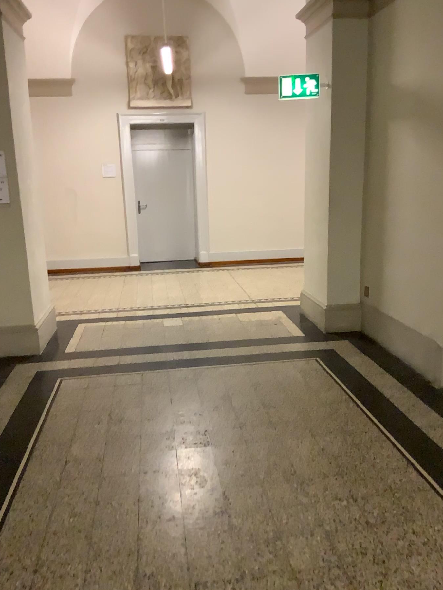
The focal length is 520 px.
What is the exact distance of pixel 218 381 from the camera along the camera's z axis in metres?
3.87

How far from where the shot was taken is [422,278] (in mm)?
3790

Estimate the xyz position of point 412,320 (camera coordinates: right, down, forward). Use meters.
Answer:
(1.46, 0.19, 3.98)

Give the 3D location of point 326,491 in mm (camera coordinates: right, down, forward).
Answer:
(504, 946, 2521)

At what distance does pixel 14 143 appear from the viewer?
433 centimetres

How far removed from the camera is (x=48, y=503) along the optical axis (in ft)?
8.13

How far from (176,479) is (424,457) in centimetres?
132

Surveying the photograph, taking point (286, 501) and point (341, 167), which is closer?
point (286, 501)

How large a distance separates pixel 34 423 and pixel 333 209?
3149mm

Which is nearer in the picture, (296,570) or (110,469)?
(296,570)

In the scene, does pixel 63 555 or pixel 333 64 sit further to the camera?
pixel 333 64

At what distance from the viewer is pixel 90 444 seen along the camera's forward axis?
3.01 metres

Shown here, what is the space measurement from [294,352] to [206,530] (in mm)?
2335

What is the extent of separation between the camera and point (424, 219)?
372cm

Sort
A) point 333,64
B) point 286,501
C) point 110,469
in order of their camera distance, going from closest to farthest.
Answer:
point 286,501
point 110,469
point 333,64

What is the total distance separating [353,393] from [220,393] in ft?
3.01

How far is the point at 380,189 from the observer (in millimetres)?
4482

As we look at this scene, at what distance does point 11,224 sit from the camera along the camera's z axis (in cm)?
443

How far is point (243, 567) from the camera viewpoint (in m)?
2.07

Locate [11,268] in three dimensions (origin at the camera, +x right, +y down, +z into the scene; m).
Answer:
(-1.83, -0.23, 4.52)

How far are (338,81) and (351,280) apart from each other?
5.88 feet

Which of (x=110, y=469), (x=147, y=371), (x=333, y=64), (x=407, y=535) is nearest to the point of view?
(x=407, y=535)

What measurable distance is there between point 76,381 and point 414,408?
241cm
